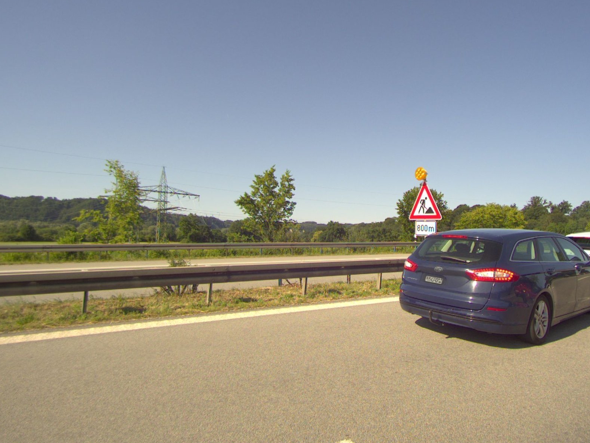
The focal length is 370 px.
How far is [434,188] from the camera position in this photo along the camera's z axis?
40.1 meters

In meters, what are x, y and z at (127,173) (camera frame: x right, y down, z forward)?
(-10.09, -2.76, 22.75)

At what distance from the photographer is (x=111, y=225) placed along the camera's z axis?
21.2m

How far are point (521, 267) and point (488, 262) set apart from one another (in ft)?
1.69

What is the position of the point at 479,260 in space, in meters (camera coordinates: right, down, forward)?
(2.32, 0.47, 4.51)

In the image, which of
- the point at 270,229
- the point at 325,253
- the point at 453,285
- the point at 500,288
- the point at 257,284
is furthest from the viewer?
the point at 270,229

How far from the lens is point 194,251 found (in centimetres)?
2207

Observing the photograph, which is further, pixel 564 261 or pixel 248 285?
pixel 248 285

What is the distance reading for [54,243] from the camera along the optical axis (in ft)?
55.3

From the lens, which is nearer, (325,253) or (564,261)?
(564,261)

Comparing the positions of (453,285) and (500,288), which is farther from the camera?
(453,285)

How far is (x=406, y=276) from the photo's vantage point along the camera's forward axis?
525cm

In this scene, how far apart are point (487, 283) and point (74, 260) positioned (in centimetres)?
1674

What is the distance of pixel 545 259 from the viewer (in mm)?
4983

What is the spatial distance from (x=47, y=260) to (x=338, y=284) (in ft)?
46.3

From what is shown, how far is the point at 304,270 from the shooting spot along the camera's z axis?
7.36 m

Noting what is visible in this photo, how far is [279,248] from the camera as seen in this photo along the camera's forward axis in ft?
79.9

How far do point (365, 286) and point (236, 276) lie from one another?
3.09m

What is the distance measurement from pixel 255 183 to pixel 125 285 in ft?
74.4

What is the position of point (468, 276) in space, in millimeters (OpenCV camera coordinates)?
(2198, 668, 4528)

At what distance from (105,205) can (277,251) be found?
10328mm

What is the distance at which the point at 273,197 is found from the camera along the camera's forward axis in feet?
87.7

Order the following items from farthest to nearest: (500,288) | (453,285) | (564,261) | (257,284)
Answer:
(257,284)
(564,261)
(453,285)
(500,288)
